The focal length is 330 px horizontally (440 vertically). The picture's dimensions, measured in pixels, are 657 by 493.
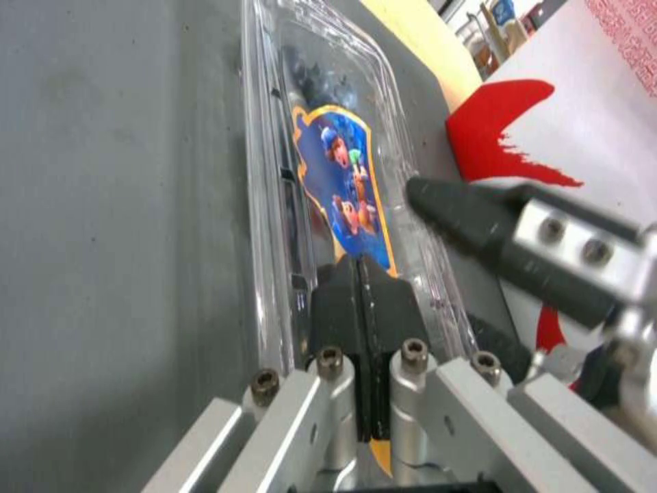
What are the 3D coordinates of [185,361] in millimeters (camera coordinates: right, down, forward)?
(-43, 26, 101)

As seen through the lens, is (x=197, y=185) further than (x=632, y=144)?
No

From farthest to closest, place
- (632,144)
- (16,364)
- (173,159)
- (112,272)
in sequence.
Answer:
(632,144)
(173,159)
(112,272)
(16,364)

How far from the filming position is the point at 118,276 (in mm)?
97

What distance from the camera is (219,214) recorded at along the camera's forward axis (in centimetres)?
12.9

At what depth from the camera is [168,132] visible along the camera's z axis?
0.128 meters

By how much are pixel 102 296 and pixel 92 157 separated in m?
0.036

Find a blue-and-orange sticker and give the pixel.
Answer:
(341, 185)

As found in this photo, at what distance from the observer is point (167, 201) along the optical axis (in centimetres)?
11.7

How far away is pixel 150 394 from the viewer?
92 millimetres

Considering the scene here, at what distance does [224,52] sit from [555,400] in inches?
6.72

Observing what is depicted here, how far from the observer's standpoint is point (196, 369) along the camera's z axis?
10.2 centimetres

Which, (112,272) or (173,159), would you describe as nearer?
(112,272)

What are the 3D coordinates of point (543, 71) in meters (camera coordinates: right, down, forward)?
(0.194, -0.119, 0.295)

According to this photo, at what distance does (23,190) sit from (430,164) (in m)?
0.271

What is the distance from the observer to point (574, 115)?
0.875 ft

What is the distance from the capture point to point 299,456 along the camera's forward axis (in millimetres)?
72

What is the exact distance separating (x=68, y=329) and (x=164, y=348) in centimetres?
2.4
